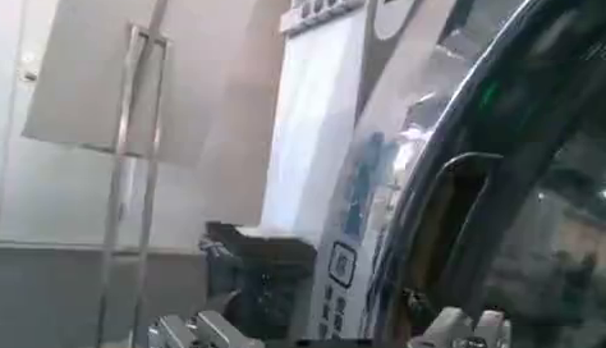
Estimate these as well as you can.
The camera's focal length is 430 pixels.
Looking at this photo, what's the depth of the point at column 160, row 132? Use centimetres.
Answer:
143.5
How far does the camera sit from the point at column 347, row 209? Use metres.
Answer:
0.240
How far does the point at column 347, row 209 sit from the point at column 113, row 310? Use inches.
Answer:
73.5
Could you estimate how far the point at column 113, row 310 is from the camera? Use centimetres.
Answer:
180.1
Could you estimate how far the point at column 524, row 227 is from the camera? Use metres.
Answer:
0.215
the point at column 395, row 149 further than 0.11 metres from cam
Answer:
Yes.
